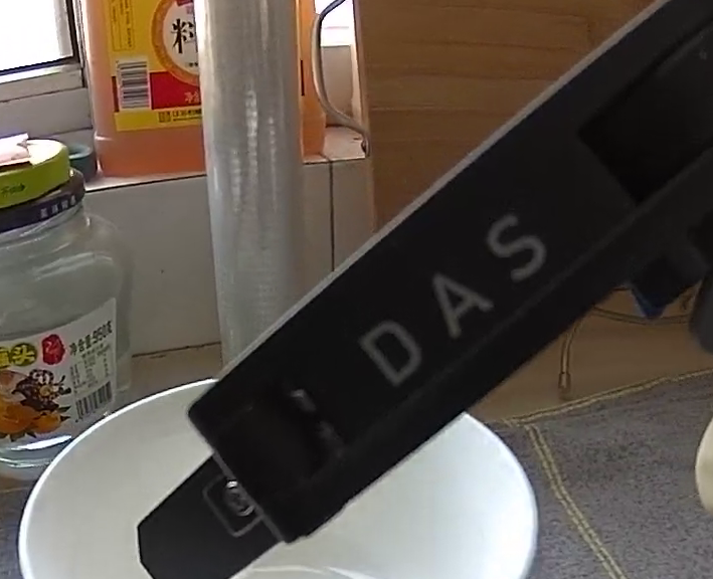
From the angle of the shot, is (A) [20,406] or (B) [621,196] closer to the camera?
(B) [621,196]

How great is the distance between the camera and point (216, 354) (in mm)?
453

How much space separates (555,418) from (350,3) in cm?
24.5

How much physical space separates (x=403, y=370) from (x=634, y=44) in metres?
0.039

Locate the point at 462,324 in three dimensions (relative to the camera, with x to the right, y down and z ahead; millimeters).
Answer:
(10, 3, 69)

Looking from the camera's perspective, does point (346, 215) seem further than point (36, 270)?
Yes

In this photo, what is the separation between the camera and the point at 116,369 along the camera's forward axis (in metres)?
0.353

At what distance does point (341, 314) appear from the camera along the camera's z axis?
7.0cm

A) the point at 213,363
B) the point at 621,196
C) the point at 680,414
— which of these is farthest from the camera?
the point at 213,363

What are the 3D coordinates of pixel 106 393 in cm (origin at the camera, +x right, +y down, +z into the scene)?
(-12.2, 4.9, 35.0)

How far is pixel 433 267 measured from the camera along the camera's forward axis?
68mm

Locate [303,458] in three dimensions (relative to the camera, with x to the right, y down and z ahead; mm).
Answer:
(-5, 17, 72)

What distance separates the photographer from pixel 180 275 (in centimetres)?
44.0

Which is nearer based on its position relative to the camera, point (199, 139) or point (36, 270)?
point (36, 270)

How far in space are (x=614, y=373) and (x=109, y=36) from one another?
34.8cm

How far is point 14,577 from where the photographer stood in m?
0.270

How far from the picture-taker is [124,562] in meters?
0.154

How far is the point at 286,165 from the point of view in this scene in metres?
0.355

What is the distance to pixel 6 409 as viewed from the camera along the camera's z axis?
1.039 feet

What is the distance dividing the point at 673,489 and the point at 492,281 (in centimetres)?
31.3

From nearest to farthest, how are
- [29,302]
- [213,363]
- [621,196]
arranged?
[621,196], [29,302], [213,363]

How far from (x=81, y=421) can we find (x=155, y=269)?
4.75 inches

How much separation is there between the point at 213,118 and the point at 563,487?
235 millimetres
